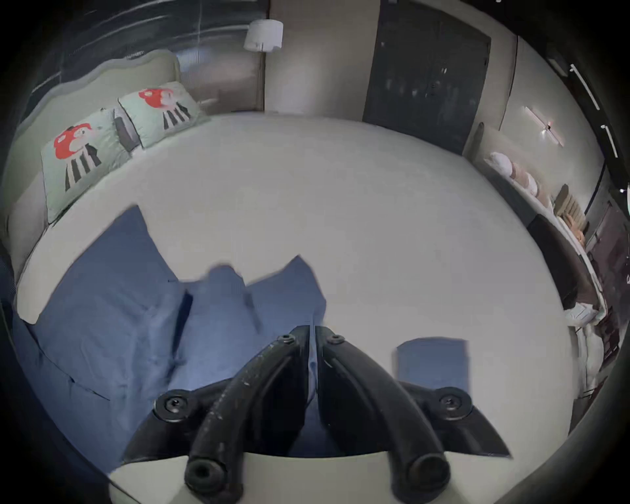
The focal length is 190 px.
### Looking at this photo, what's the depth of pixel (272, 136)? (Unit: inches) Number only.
18.2

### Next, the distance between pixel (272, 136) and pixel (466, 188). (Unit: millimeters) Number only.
578

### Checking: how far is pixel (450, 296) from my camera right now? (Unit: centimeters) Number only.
16.5

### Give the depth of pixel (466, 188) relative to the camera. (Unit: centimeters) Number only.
39.5

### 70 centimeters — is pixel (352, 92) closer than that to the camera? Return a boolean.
False

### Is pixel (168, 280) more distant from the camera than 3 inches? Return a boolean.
True

